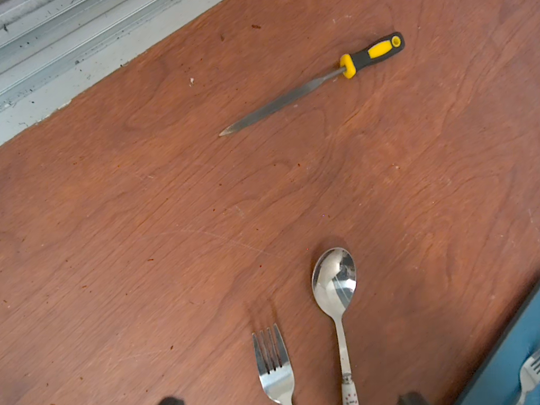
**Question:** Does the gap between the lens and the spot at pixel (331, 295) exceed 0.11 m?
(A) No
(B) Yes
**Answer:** B

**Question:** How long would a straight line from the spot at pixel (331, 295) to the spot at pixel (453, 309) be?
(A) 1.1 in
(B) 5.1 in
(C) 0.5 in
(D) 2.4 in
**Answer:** B

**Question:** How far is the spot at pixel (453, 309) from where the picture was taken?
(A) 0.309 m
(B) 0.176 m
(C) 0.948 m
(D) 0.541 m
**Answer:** A

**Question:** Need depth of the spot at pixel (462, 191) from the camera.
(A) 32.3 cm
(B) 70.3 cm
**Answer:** A

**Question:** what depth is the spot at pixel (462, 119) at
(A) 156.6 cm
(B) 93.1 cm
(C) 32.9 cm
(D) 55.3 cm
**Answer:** C

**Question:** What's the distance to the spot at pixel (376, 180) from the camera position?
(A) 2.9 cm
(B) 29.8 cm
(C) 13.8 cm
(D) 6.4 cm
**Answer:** B

